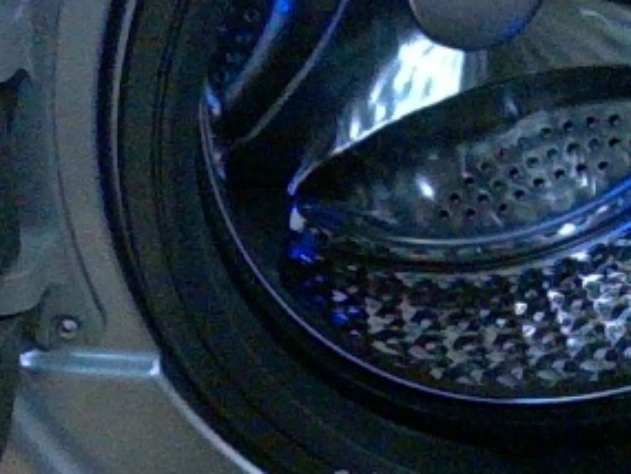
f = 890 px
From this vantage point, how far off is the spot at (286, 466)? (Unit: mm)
364 mm.
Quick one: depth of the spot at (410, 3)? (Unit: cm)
It's 73.1 cm away.
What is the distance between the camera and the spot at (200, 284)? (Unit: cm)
I'd say 33.0 cm.
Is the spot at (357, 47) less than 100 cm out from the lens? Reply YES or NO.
YES.
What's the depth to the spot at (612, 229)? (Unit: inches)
31.0 in, roughly.
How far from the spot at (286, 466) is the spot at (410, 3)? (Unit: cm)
Straight line: 46.8 cm.
